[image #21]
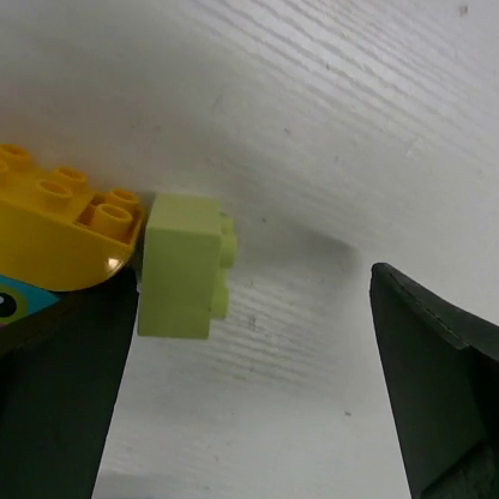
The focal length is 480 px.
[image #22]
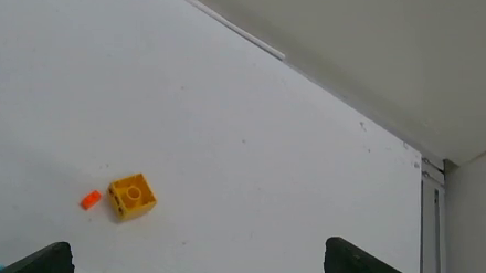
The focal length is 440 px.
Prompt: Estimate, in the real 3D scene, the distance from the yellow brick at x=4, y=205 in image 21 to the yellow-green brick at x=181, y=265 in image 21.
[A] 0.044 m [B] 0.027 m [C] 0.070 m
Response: [A] 0.044 m

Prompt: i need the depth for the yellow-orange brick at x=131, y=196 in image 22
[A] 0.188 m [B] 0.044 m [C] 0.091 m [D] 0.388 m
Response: [D] 0.388 m

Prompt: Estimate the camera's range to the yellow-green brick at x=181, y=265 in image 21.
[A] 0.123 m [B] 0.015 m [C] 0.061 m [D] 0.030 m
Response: [A] 0.123 m

